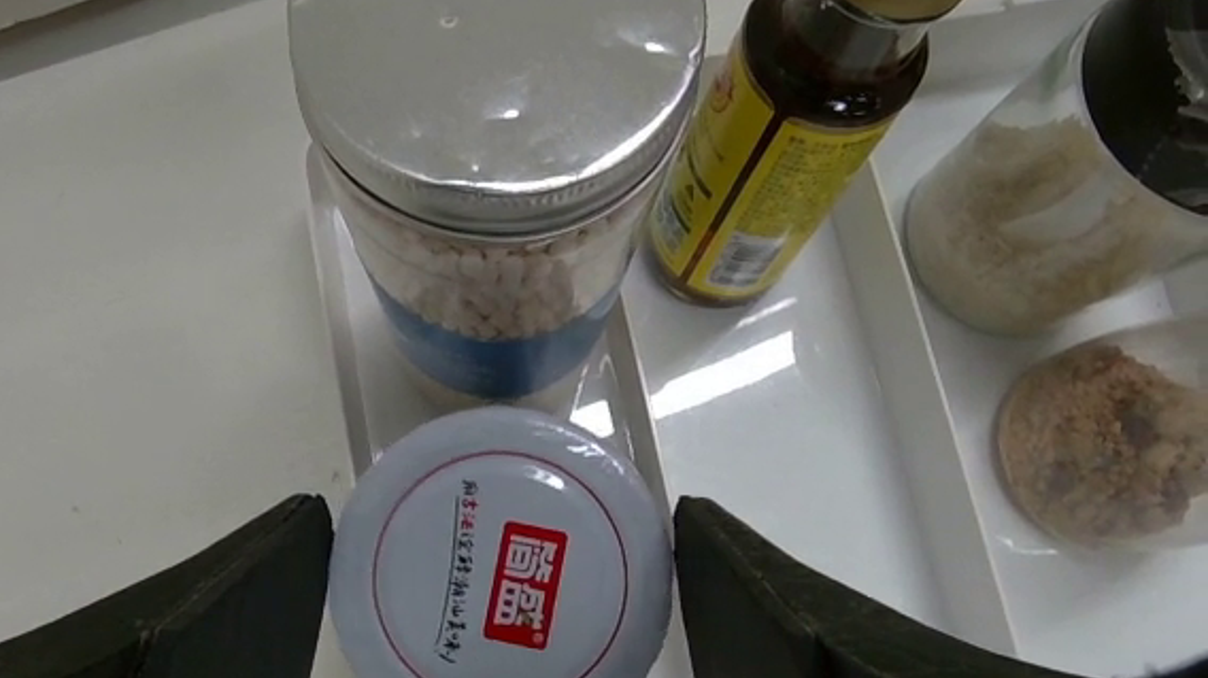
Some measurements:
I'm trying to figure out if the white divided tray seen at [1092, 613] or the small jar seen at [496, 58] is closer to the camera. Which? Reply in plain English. I'd say the small jar.
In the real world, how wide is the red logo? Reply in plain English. 11 mm, roughly.
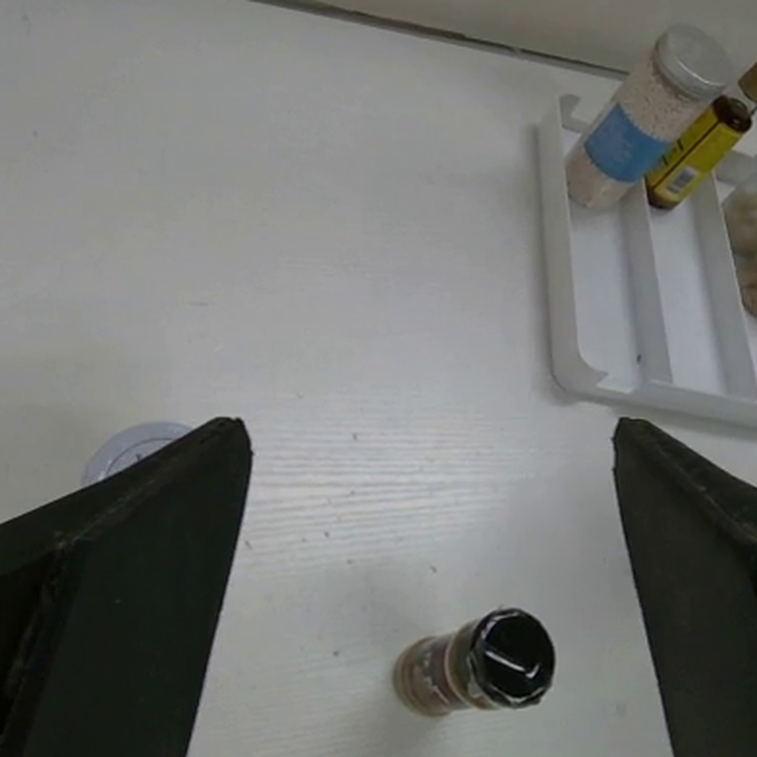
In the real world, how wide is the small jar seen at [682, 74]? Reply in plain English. 52 mm, roughly.
